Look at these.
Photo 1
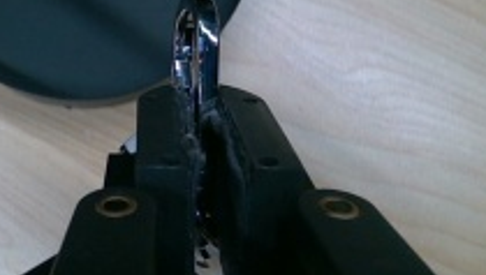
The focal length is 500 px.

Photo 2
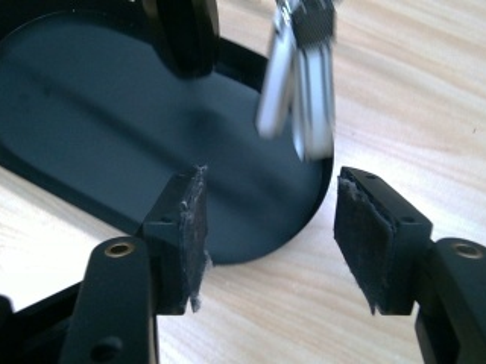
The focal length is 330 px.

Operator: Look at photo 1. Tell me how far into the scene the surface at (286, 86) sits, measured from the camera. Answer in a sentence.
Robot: The surface at (286, 86) lies at roughly 24.7 centimetres from the camera.
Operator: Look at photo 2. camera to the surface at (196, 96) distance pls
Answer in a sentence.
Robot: The estimated depth of the surface at (196, 96) from the camera is 26.3 centimetres.
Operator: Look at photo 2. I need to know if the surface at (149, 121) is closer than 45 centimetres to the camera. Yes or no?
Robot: yes
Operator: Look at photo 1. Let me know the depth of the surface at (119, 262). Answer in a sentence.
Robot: Relative to the camera, the surface at (119, 262) sits at a depth of 6.1 centimetres.
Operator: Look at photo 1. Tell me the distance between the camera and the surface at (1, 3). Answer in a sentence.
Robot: The surface at (1, 3) lies at roughly 22.2 centimetres from the camera.
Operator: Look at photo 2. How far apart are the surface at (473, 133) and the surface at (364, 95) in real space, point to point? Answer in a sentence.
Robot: A straight line from the surface at (473, 133) to the surface at (364, 95) would be 8.9 centimetres long.
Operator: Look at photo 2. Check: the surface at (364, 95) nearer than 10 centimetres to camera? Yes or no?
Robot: no
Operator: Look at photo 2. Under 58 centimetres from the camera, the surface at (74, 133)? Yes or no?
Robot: yes
